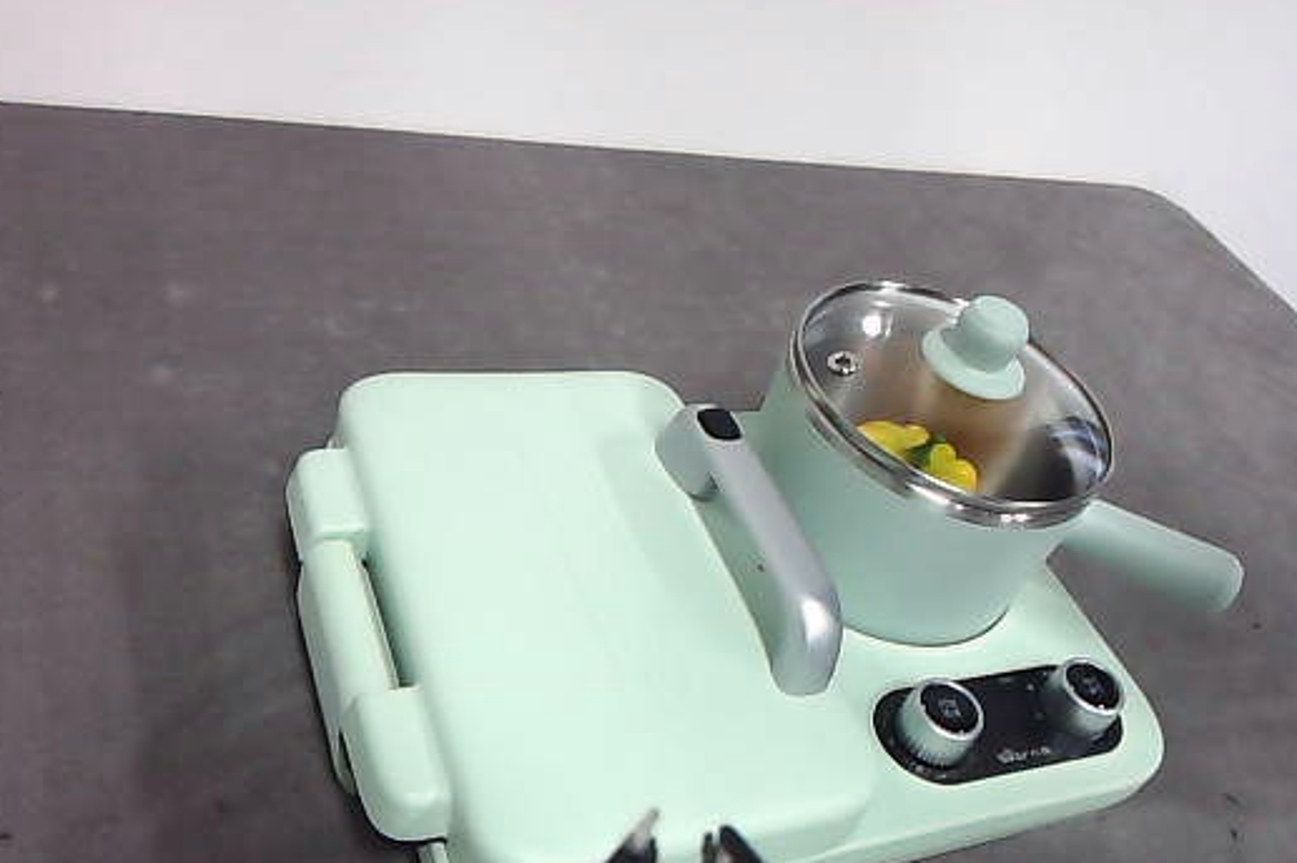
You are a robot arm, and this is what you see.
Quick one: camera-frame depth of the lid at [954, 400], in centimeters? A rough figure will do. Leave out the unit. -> 50
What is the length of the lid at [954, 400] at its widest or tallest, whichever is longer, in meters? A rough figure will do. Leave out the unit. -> 0.15
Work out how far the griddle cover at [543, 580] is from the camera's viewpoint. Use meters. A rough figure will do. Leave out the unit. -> 0.44
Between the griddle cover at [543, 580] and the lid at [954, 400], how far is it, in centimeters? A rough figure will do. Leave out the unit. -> 20
